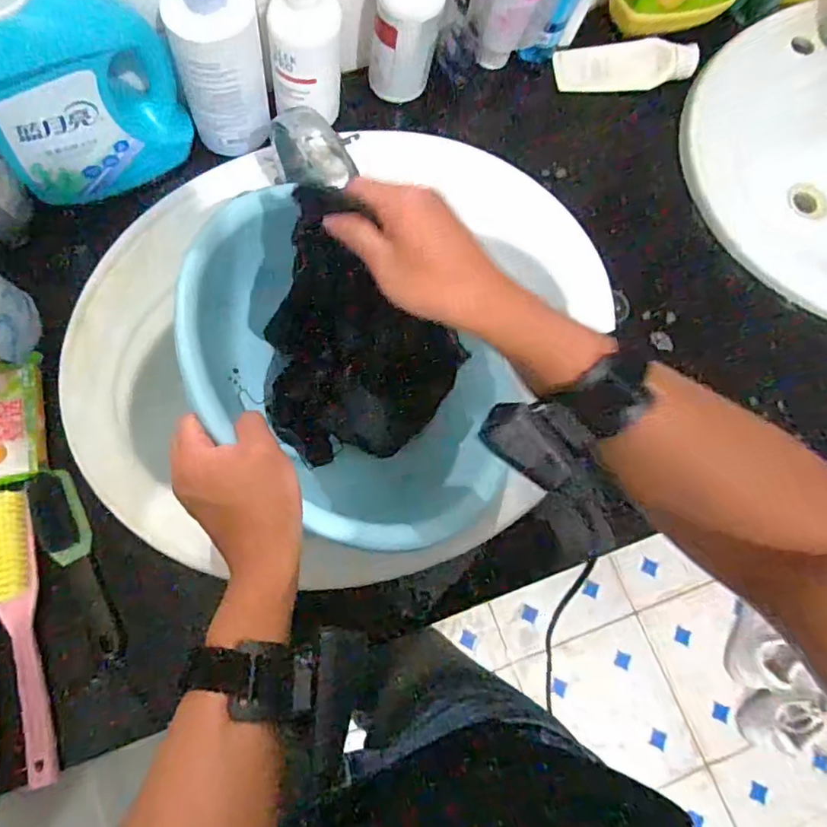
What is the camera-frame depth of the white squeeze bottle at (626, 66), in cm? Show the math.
Opposite edges: (554, 77), (700, 56)
True size across the line of sight ≈ 17.6 cm
Size in pixels = √((700 - 554)² + (77 - 56)²) = 148 px
Focal length ≈ 560 px
Distance from the camera = focal length × true size / size in pixels = 560 × 17.6 / 148 = 66.6 cm
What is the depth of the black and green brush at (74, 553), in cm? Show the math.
Opposite edges: (46, 467), (105, 661)
True size across the line of sight ≈ 17.5 cm
Size in pixels = √((105 - 46)² + (661 - 467)²) = 203 px
Distance from the camera = focal length × true size / size in pixels = 560 × 17.5 / 203 = 48.3 cm
